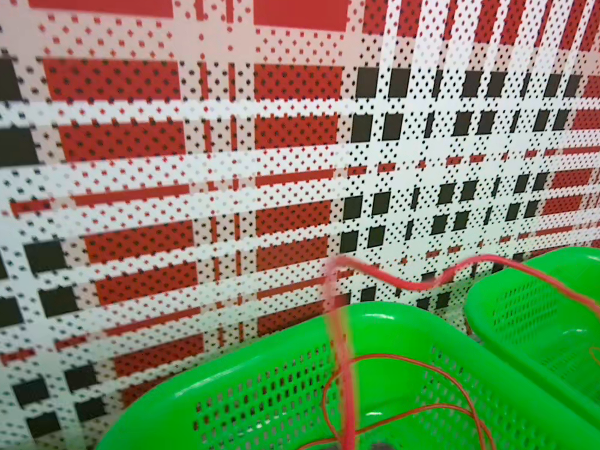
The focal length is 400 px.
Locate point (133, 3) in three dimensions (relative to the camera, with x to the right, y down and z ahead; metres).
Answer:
(-0.089, -0.114, 0.242)

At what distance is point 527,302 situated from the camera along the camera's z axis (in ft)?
1.353

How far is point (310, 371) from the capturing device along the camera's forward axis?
12.73 inches

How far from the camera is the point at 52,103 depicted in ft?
0.818

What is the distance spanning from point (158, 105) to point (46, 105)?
57 millimetres

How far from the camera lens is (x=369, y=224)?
14.93 inches

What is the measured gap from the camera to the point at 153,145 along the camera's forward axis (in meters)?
0.279

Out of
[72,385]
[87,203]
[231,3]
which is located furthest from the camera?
[72,385]

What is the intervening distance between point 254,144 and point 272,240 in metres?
0.080

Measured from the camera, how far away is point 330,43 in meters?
0.291

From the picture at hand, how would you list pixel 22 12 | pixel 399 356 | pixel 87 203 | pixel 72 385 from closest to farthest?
pixel 22 12 < pixel 87 203 < pixel 399 356 < pixel 72 385

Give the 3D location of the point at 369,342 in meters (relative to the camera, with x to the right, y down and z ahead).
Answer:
(0.062, 0.095, 0.338)

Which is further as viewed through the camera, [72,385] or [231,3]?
[72,385]

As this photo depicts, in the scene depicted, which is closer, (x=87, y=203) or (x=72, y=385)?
(x=87, y=203)

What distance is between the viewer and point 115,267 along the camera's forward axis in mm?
304

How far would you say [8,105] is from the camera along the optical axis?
0.243m

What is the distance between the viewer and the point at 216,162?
29.9 cm

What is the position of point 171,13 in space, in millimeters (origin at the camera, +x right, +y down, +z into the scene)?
(-71, -114, 250)

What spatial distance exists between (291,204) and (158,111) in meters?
0.117

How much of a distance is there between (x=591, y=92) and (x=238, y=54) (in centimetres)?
38.6

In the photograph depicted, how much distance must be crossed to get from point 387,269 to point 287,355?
155 millimetres

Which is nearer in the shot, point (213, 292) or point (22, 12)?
point (22, 12)

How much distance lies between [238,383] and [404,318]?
0.470ft
